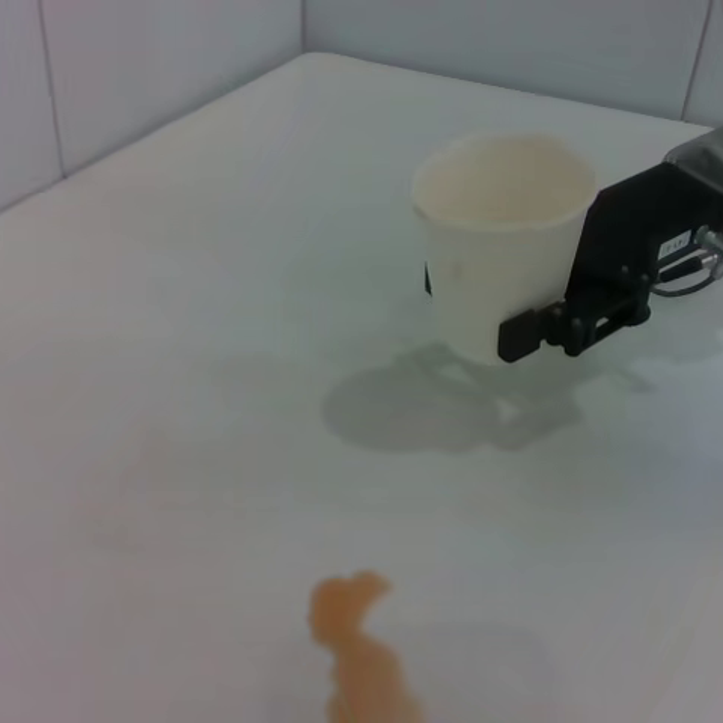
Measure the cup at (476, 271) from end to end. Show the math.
Physical size ≈ 10.0 cm
Endpoints: (452, 350), (520, 134)
Size in the image = √((520 − 452)² + (350 − 134)²) = 226 px
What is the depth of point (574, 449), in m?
0.450
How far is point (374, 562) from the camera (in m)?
0.376
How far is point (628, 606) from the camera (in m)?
0.370
